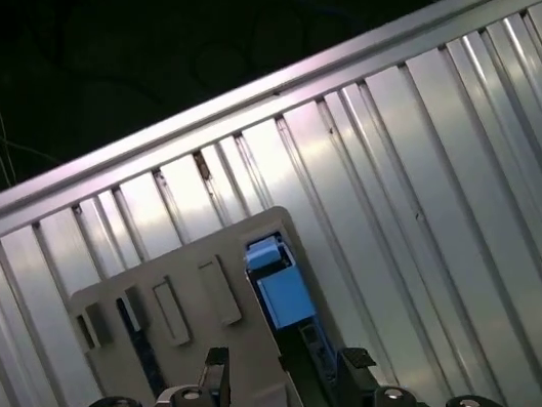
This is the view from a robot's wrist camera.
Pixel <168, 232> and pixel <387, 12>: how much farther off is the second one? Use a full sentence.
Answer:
Pixel <387, 12> is farther from the camera than pixel <168, 232> by 84.5 cm.
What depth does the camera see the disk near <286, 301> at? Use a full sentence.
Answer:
The estimated depth of the disk near <286, 301> from the camera is 19.9 cm.
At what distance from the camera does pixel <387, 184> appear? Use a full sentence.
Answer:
In this image, the depth of pixel <387, 184> is roughly 36.3 cm.
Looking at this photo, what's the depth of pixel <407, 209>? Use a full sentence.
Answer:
The image puts pixel <407, 209> at a depth of 36.2 cm.
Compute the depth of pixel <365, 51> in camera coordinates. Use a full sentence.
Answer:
From the viewpoint of this photo, pixel <365, 51> is 36.7 cm away.
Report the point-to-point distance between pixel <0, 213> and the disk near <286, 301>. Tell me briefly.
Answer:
Straight-line distance, pixel <0, 213> to the disk near <286, 301>: 30.5 cm.
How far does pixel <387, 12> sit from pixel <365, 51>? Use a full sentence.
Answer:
Measured point to point, pixel <365, 51> and pixel <387, 12> are 97.4 cm apart.
